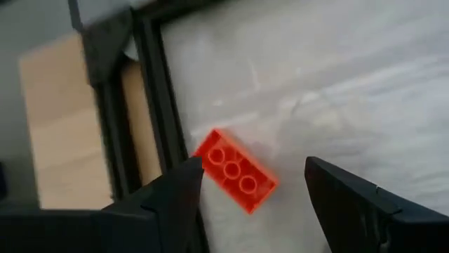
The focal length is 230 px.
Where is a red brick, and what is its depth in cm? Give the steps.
Pixel: (235, 171)
Opposite edges: (203, 141), (265, 199)
Size in the image = sqrt((265 - 203)^2 + (199 - 141)^2) = 85 px
Physical size ≈ 6.4 cm
Distance from the camera = focal length * physical size / size in the image = 230 * 6.4 / 85 = 17.3 cm
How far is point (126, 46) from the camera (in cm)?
20.7
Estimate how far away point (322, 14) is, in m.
0.183
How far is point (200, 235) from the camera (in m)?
0.196
